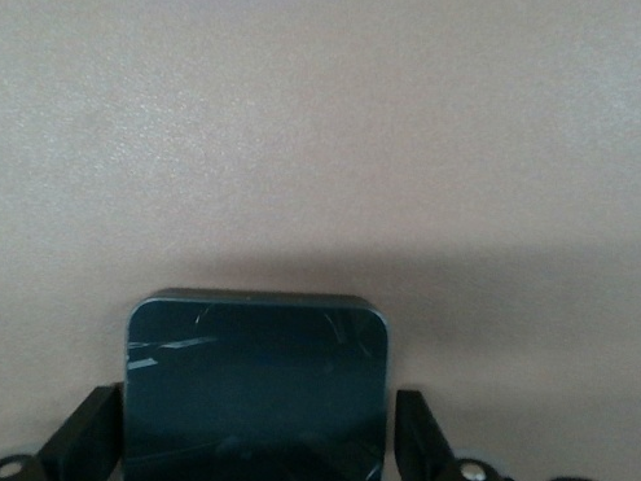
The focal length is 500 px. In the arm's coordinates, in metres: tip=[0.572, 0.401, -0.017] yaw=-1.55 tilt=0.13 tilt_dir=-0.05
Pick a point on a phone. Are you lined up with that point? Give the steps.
Phone: pixel (257, 410)
Spot straight below the gripper: (262, 405)
Gap right in the picture ≈ 0.000 m
Gap up in the picture ≈ 0.006 m
Picture right, in the arm's axes = (cos(yaw), sin(yaw)) = (cos(-1.55), sin(-1.55)) = (0.021, -1.000)
Picture up, in the arm's axes = (-sin(yaw), cos(yaw)) = (1.000, 0.021)
Move = gap right × picture right + gap up × picture up = 0.000 × (0.021, -1.000) + 0.006 × (1.000, 0.021) = (0.006, 0.000) m
Target = tip + move = (0.572, 0.401) + (0.006, 0.000) = (0.578, 0.401) m
Length of the move = √(0.006² + 0.000²) = 0.006 m
Lined up (within 0.02 m)? 0.006 < 0.02, so yes
